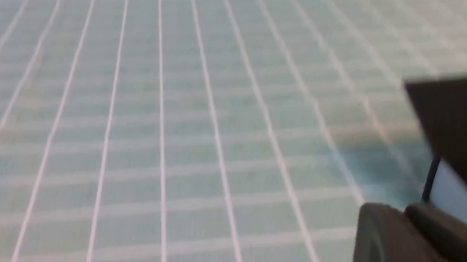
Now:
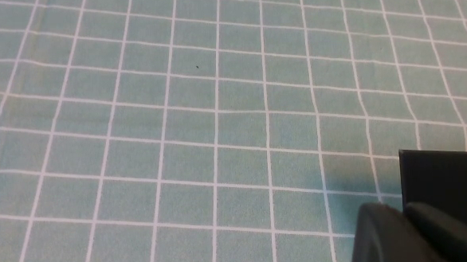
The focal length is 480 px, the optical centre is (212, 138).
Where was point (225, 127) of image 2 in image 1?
[224, 123]
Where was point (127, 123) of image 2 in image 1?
[123, 132]
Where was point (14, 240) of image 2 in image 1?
[8, 239]
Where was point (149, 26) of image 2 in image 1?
[138, 66]
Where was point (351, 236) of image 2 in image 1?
[378, 187]
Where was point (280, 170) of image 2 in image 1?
[288, 146]
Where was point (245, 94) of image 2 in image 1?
[239, 98]
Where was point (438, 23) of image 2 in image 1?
[410, 31]
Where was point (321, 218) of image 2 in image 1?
[341, 178]
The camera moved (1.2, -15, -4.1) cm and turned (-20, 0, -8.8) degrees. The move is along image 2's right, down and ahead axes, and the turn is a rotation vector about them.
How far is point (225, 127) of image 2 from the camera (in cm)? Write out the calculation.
In image 1: (224, 123)
Lens distortion: small
Corrected for the turn = (224, 123) rotated by (20, 0, 8.8) degrees = (241, -51)
Disparity in y = -51 - 127 = -178 px
Pixels from centre = -51 - 138 = -189 px
Depth = (focal length × move down - pixels from centre × move ahead) / disparity = (480 × (-15) - (-189) × (-4.1)) / (-178) = (-7200 - 774.9) / (-178) = -7974.9 / (-178) = 44.8 cm
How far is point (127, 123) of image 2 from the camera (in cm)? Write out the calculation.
In image 1: (123, 132)
Lens distortion: small
Corrected for the turn = (123, 132) rotated by (20, 0, 8.8) degrees = (132, -58)
Disparity in y = -58 - 123 = -181 px
Pixels from centre = -58 - 138 = -196 px
Depth = (focal length × move down - pixels from centre × move ahead) / disparity = (480 × (-15) - (-196) × (-4.1)) / (-181) = (-7200 - 803.6) / (-181) = -8003.6 / (-181) = 44.2 cm
